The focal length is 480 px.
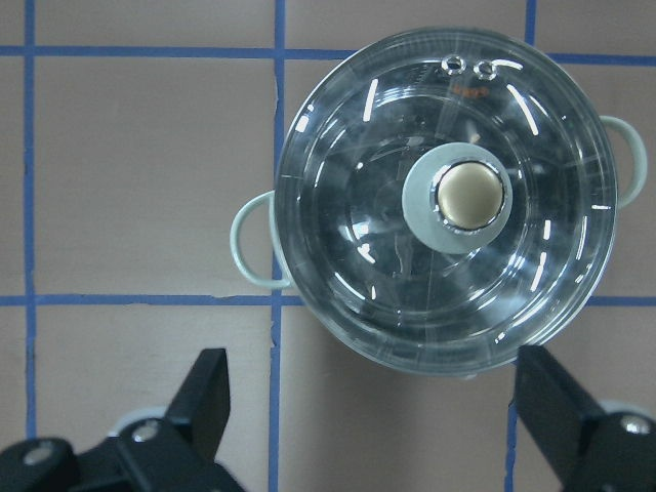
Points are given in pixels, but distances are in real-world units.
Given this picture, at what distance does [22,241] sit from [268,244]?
236mm

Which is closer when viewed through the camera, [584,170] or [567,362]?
[584,170]

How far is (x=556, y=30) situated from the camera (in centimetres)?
46.1

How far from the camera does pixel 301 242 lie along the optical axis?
1.116 feet

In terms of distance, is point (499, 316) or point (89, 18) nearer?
point (499, 316)

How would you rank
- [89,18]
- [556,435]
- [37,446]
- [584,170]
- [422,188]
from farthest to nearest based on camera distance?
1. [89,18]
2. [584,170]
3. [422,188]
4. [556,435]
5. [37,446]

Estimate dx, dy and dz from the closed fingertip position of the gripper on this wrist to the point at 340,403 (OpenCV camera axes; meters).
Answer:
(-0.007, 0.119, 0.315)

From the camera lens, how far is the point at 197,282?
0.466 metres

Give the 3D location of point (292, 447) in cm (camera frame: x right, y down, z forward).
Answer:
(-4.3, 20.1, 47.5)

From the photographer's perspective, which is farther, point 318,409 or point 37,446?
point 318,409

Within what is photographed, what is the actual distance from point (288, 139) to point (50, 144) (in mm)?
272

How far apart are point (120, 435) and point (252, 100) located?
1.323 ft

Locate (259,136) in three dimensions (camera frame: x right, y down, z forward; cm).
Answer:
(-7.4, -10.3, 46.0)

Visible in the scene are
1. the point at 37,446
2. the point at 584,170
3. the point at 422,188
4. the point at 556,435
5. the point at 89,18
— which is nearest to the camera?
the point at 37,446

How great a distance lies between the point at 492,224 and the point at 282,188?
14.3 cm

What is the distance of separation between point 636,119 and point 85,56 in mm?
534

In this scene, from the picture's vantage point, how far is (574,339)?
18.72 inches

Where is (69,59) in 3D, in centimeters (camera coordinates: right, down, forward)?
(-25.4, -17.5, 45.3)

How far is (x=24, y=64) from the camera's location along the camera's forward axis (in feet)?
1.484

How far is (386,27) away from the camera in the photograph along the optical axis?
45.7 centimetres

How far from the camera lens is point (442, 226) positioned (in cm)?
27.9

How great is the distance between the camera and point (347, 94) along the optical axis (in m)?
0.331

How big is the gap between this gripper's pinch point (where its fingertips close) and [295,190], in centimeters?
19.8

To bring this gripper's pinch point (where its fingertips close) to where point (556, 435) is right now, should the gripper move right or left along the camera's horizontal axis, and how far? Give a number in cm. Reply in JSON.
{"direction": "right", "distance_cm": 4.2}

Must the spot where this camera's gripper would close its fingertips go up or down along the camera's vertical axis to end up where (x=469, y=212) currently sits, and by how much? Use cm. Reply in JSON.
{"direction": "up", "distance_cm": 5.6}

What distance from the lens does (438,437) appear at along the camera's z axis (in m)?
0.477

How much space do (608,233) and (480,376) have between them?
205mm
